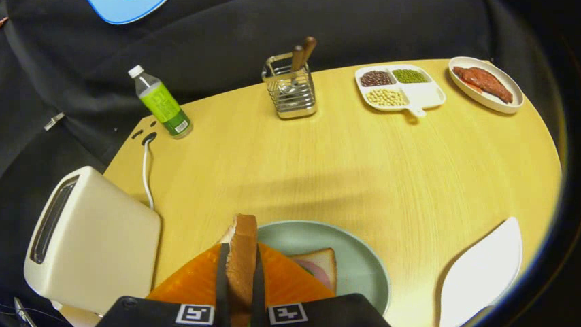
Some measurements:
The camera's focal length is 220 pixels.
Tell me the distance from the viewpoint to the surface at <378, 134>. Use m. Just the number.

0.33

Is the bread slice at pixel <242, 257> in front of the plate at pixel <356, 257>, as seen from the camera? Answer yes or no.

Yes

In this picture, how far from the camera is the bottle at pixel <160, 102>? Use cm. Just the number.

40

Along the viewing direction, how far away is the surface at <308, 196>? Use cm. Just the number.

28

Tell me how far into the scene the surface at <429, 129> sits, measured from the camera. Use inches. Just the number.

12

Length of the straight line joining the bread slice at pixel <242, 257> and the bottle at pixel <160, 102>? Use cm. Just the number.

43

